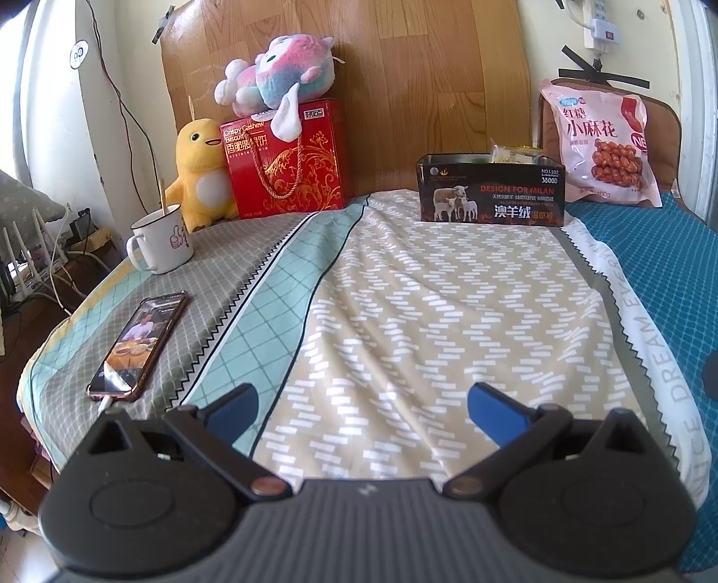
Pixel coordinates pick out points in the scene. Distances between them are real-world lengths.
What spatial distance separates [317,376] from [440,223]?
0.291 meters

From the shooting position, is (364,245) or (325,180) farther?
(325,180)

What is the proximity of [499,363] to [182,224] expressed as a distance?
0.470 m

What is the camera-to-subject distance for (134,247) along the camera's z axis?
40.7 centimetres

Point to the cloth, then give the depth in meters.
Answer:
(426, 314), 0.276 meters

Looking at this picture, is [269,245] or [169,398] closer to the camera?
[169,398]

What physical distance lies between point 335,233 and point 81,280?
0.604 meters

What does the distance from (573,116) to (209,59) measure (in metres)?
0.719

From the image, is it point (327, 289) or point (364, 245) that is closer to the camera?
point (327, 289)

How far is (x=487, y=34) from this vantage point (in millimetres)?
413

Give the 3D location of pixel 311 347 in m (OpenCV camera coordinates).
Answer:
(-0.044, 0.030, 0.255)

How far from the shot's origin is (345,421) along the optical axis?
0.199 metres

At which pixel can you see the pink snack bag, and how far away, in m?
(599, 141), 0.408 m

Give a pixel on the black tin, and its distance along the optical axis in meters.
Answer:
[492,191], 0.394 meters

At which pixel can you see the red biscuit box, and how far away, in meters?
[287,162], 0.523 meters

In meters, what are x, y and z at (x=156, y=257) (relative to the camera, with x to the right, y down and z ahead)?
(-0.316, -0.077, 0.425)

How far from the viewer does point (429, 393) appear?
0.692 feet

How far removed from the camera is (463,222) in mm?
428

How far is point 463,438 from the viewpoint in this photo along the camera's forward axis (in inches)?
7.00

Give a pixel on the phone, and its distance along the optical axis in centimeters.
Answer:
[137,345], 28.2 centimeters

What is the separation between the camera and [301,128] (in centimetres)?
44.2

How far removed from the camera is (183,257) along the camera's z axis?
45.2cm
